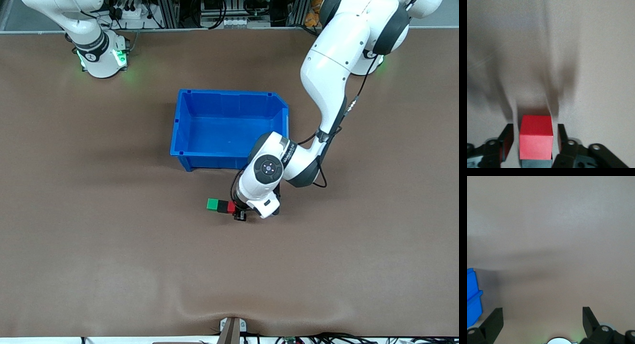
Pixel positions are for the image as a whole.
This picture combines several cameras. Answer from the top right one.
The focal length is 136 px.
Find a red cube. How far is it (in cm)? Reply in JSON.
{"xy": [536, 138], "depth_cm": 12.7}
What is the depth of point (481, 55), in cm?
13.5
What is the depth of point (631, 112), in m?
0.167
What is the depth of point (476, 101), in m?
0.155
